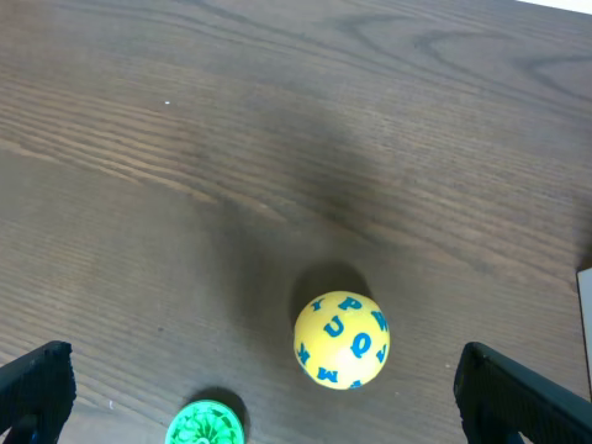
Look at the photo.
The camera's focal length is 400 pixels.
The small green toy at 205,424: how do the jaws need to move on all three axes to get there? Left 3.5 centimeters / down 16.5 centimeters / forward 10.8 centimeters.
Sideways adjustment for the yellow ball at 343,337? Right 5.3 centimeters.
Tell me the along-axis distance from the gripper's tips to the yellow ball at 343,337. 12.2 centimeters.
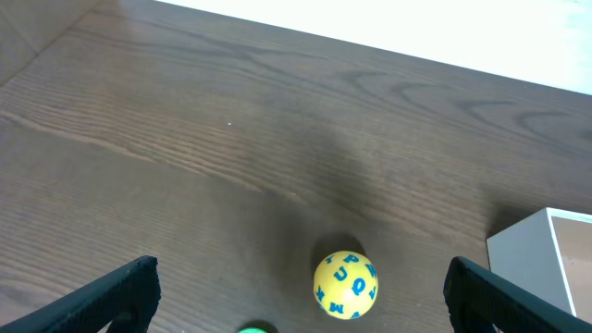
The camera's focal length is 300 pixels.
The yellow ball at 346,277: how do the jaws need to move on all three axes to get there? Right 4.6 centimeters / down 14.5 centimeters / forward 13.6 centimeters.
